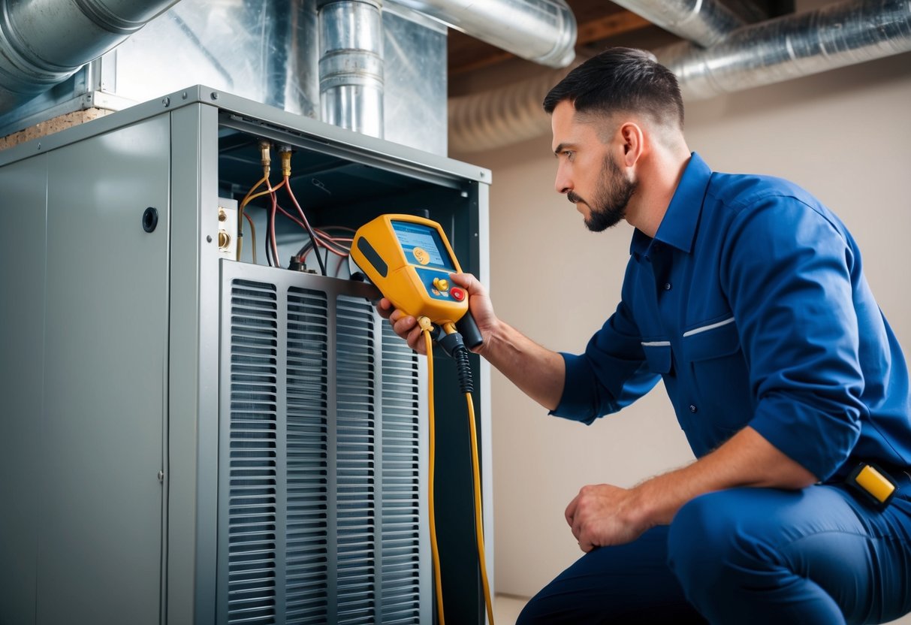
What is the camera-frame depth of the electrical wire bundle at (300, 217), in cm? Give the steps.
Opposite edges: (280, 146), (279, 267)
True size across the line of sight ≈ 20.4 cm
Size in pixels = sqrt((280 - 279)^2 + (267 - 146)^2) = 121 px
Focal length ≈ 870 px
Distance from the camera = focal length * true size / size in pixels = 870 * 20.4 / 121 = 146.7 cm
